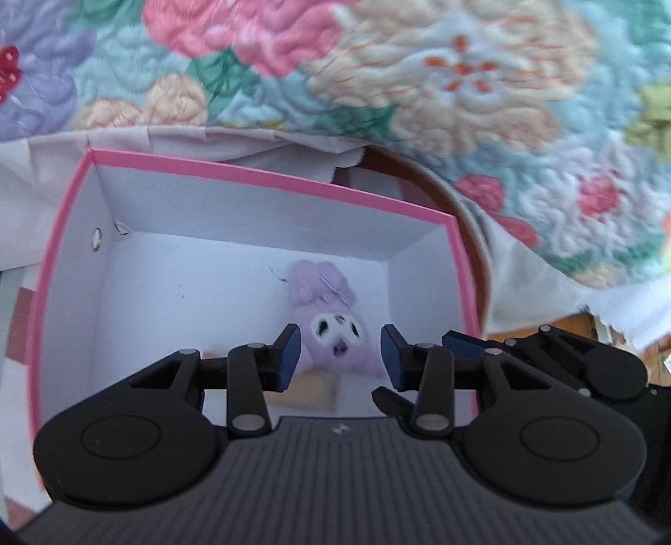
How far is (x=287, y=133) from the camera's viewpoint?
22.2cm

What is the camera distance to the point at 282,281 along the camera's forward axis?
0.282 metres

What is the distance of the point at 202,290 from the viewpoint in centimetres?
24.9

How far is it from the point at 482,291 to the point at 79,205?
0.360 m

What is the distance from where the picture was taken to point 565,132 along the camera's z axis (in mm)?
153

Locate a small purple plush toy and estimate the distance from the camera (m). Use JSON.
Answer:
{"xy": [336, 323], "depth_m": 0.245}

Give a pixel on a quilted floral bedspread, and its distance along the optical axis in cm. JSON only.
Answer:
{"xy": [461, 84], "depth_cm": 14.7}

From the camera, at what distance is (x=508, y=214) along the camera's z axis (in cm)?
24.0

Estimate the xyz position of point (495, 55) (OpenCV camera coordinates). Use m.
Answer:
(0.081, -0.105, 0.122)

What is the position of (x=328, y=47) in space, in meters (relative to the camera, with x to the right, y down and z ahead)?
(-0.005, -0.118, 0.146)

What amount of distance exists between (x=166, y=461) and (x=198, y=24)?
220 millimetres

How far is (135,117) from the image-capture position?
17.4cm

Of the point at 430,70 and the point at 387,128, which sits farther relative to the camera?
the point at 387,128

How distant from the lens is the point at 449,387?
7.2 centimetres

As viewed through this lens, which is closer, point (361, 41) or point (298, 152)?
point (361, 41)

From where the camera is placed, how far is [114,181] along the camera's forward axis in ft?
0.564

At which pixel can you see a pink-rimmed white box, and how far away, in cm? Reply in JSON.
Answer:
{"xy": [269, 174], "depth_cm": 19.2}

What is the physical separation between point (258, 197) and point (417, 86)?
0.419 ft

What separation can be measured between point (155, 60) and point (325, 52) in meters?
0.117

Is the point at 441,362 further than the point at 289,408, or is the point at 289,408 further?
the point at 289,408
